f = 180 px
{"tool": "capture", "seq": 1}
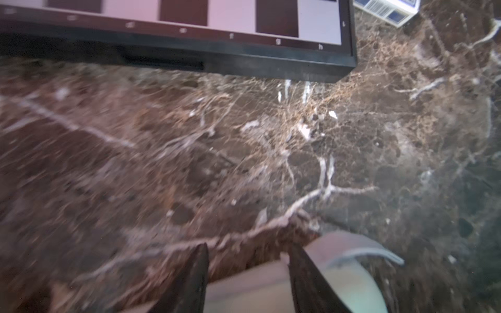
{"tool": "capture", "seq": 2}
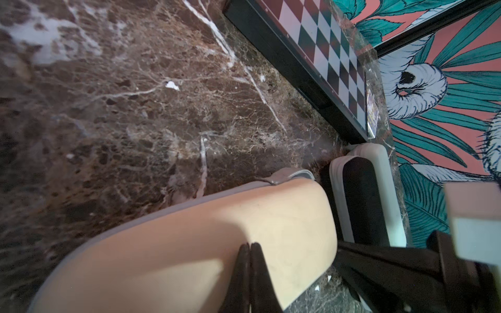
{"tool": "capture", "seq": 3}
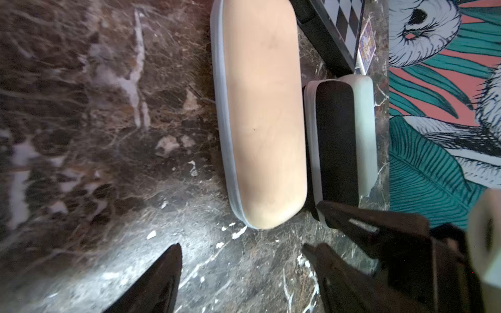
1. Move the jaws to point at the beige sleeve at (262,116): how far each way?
To face the beige sleeve at (262,116) head-on, the hand should translate 1.2 centimeters to the right and 5.2 centimeters up.
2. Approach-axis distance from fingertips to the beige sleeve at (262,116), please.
The approach-axis offset between the TCP and the beige sleeve at (262,116) is 6.2 centimeters.
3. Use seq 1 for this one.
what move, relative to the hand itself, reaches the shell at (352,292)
The move that takes the tool tip to the shell at (352,292), in its own frame, is 6.6 centimeters to the right, 3.5 centimeters down and 0.2 centimeters back.
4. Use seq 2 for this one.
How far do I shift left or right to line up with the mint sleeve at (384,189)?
For the fingers to line up with the mint sleeve at (384,189), the hand should shift 20.4 centimeters to the right.
